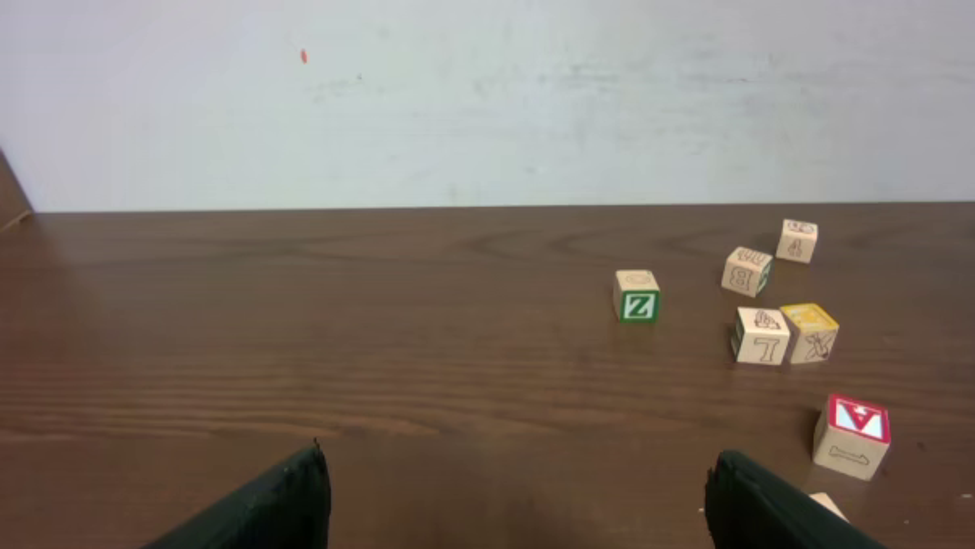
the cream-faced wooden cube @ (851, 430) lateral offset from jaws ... right 7.0 inches
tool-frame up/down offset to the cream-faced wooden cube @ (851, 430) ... down 4.6 inches
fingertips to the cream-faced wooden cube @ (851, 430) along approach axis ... 5.8 inches
